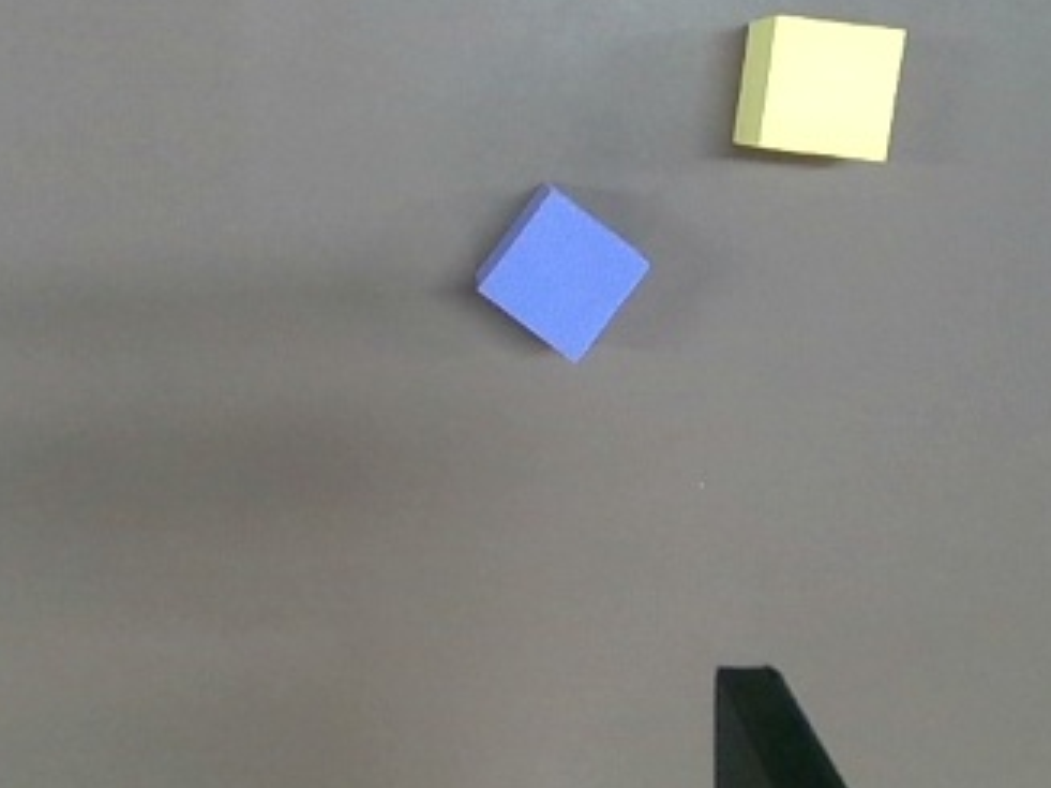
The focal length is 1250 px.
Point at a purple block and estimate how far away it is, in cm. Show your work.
Pixel: (564, 268)
Opposite edges: (509, 233), (614, 312)
Size in the image = √((614 − 509)² + (312 − 233)²) = 131 px
Real size ≈ 6.3 cm
Depth = focal length × real size / size in the image = 1250 × 6.3 / 131 = 60.1 cm
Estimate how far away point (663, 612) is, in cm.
67.2
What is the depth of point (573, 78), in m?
0.639
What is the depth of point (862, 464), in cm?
65.9
